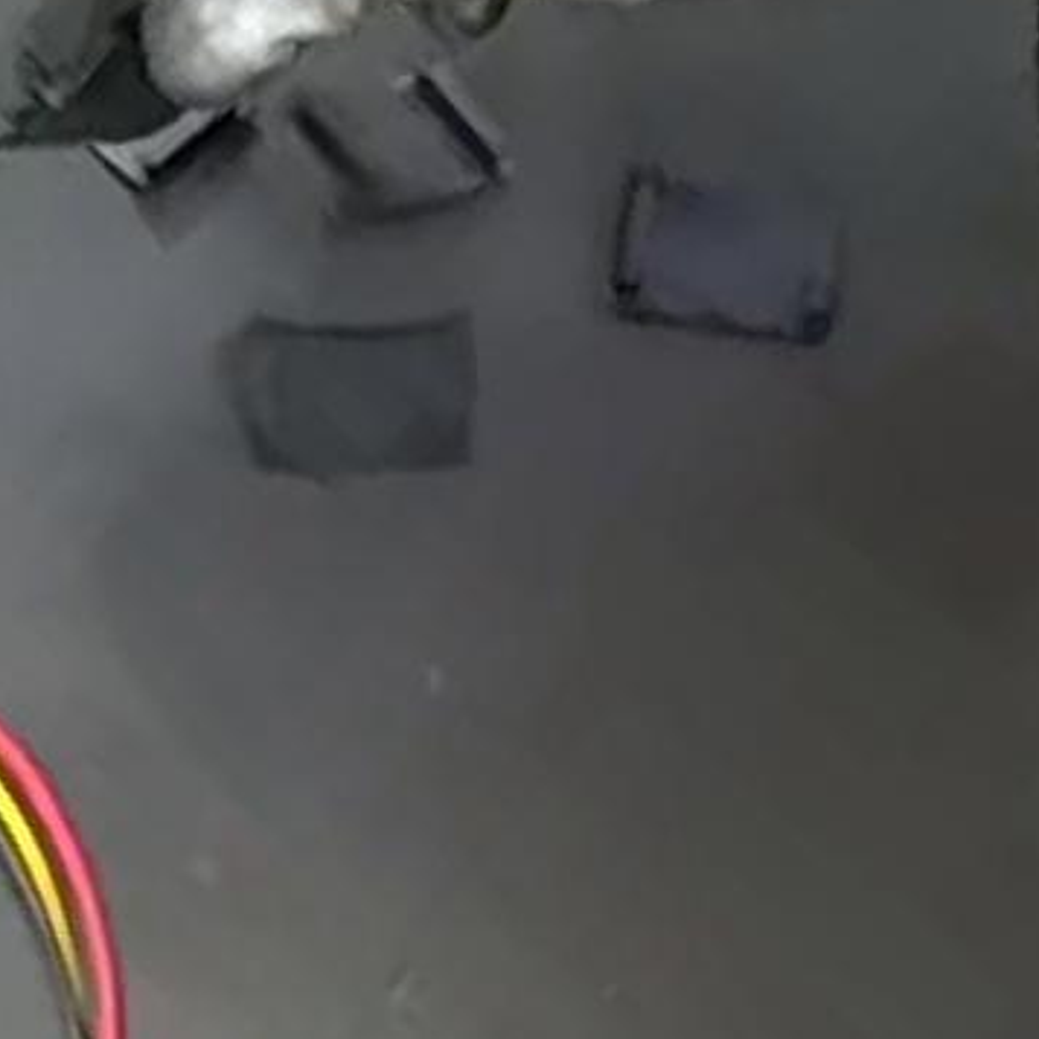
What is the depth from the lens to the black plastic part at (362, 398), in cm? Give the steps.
Edge pixels: (227, 401), (476, 396)
True size across the line of sight ≈ 4.0 cm
Size in the image = √((476 − 227)² + (401 − 396)²) = 249 px
Focal length ≈ 2340 px
Distance from the camera = focal length × true size ÷ size in the image = 2340 × 4.0 ÷ 249 = 37.6 cm
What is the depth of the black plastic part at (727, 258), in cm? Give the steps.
Edge pixels: (612, 241), (841, 281)
True size across the line of sight ≈ 3.9 cm
Size in the image = √((841 − 612)² + (281 − 241)²) = 232 px
Distance from the camera = focal length × true size ÷ size in the image = 2340 × 3.9 ÷ 232 = 39.3 cm
